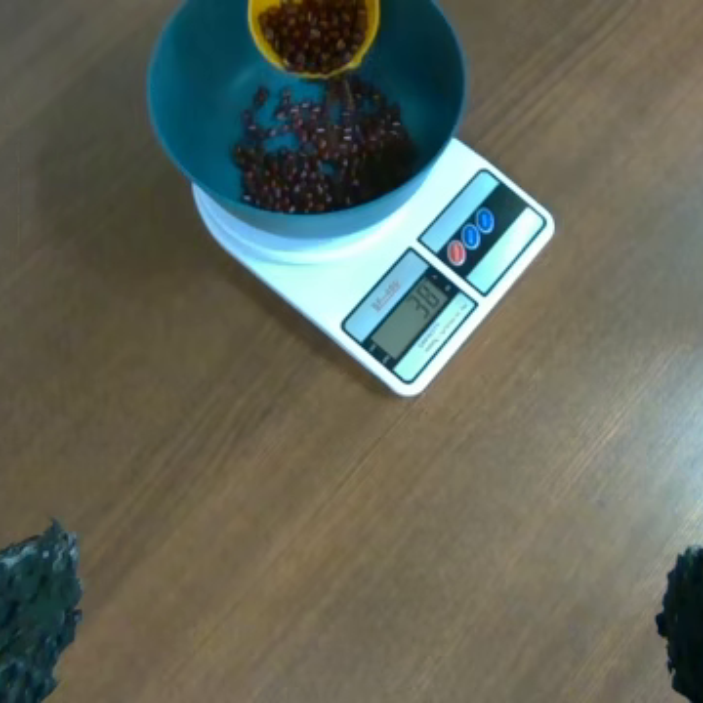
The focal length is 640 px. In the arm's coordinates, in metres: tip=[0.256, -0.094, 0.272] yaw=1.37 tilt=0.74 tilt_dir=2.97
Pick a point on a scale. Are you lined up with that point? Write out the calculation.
Scale: pixel (395, 286)
Spot straight below the gripper: (394, 550)
Gap right in the image: about 0.001 m
Gap up in the image: about 0.155 m
Image right, in the arm's axes = (cos(yaw), sin(yaw)) = (cos(1.37), sin(1.37)) = (0.199, 0.980)
Image up, in the arm's axes = (-sin(yaw), cos(yaw)) = (-0.980, 0.199)
Move = gap right * image right + gap up * image up = 0.001 * (0.199, 0.980) + 0.155 * (-0.980, 0.199) = (-0.152, 0.032) m
Target = tip + move = (0.256, -0.094) + (-0.152, 0.032) = (0.104, -0.062) m
Distance to move = sqrt((-0.152)^2 + 0.032^2) = 0.155 m
Lined up (within 0.02 m)? 0.155 >= 0.02, so no
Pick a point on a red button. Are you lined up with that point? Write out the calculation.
Red button: pixel (455, 252)
Spot straight below the gripper: (394, 550)
Gap right in the image: about 0.038 m
Gap up in the image: about 0.178 m
Image right, in the arm's axes = (cos(yaw), sin(yaw)) = (cos(1.37), sin(1.37)) = (0.199, 0.980)
Image up, in the arm's axes = (-sin(yaw), cos(yaw)) = (-0.980, 0.199)
Move = gap right * image right + gap up * image up = 0.038 * (0.199, 0.980) + 0.178 * (-0.980, 0.199) = (-0.167, 0.073) m
Target = tip + move = (0.256, -0.094) + (-0.167, 0.073) = (0.089, -0.021) m
Distance to move = sqrt((-0.167)^2 + 0.073^2) = 0.182 m
Lined up (within 0.02 m)? 0.182 >= 0.02, so no
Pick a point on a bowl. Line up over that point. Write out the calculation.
Bowl: pixel (209, 71)
Spot straight below the gripper: (394, 550)
Gap right in the image: about -0.109 m
Gap up in the image: about 0.272 m
Image right, in the arm's axes = (cos(yaw), sin(yaw)) = (cos(1.37), sin(1.37)) = (0.199, 0.980)
Image up, in the arm's axes = (-sin(yaw), cos(yaw)) = (-0.980, 0.199)
Move = gap right * image right + gap up * image up = -0.109 * (0.199, 0.980) + 0.272 * (-0.980, 0.199) = (-0.288, -0.053) m
Target = tip + move = (0.256, -0.094) + (-0.288, -0.053) = (-0.032, -0.147) m
Distance to move = sqrt((-0.288)^2 + (-0.053)^2) = 0.293 m
Lined up before the move (within 0.02 m)? 0.293 >= 0.02, so no
